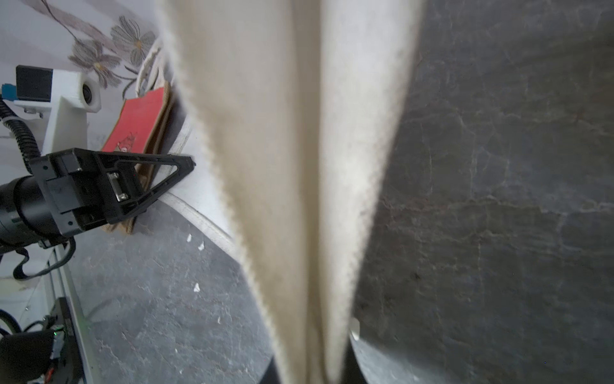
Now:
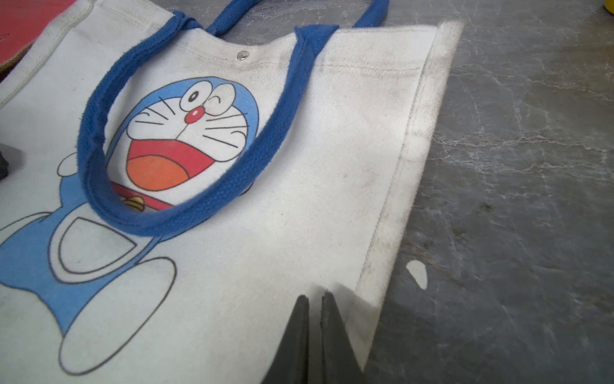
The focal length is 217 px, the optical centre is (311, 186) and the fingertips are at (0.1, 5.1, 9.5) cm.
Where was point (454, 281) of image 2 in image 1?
[377, 339]
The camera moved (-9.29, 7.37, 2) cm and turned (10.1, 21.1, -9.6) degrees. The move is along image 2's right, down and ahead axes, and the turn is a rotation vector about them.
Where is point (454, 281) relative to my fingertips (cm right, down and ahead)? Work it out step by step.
Same point in image 1: (377, 339)
Lens distortion: small
Without the rotation = (377, 339) rotated by (-10.1, -21.1, 9.6) degrees = (266, 404)
Parallax in x = 266 - 454 = -188 px
Pixels from centre = 266 - 311 = -45 px
Depth = (focal length * move right - pixels from centre * move ahead) / parallax = (217 * (-9.29) - (-45) * 2) / (-188) = (-2015.93 - (-90)) / (-188) = -1925.93 / (-188) = 10.2 cm
Right of the camera ~ 6.7 cm
Down from the camera ~ 4.2 cm
Offset = (right, down, depth) - fingertips = (6.7, 4.2, 10.2) - (0.1, 5.1, 9.5) = (6.6, -0.9, 0.7) cm
Would closing now pinch that exact spot? no
